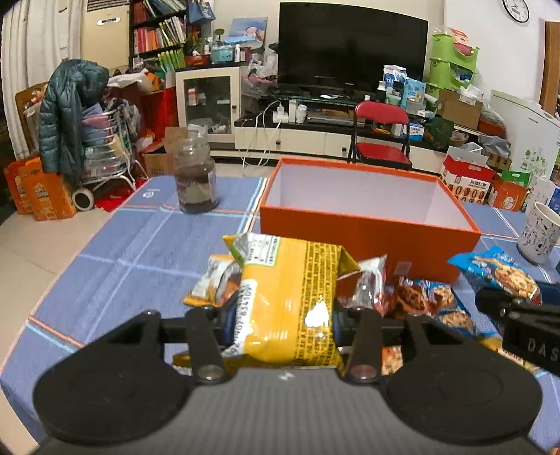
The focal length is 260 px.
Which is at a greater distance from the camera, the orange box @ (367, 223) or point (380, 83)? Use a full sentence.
Checking the orange box @ (367, 223) against point (380, 83), the farther from the camera turns out to be point (380, 83).

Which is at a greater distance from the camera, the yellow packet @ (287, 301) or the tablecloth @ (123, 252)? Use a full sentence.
Checking the yellow packet @ (287, 301) against the tablecloth @ (123, 252), the farther from the camera turns out to be the tablecloth.

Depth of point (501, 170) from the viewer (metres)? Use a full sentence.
From where the picture was taken, point (501, 170) is about 1.332 m away.

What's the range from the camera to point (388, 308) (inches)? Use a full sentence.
Point (388, 308) has a depth from the camera of 9.4 in.

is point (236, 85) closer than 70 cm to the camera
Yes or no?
no

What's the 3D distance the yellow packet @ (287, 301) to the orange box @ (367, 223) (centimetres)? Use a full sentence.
The orange box @ (367, 223) lies at a distance from the yellow packet @ (287, 301) of about 19.6 cm.

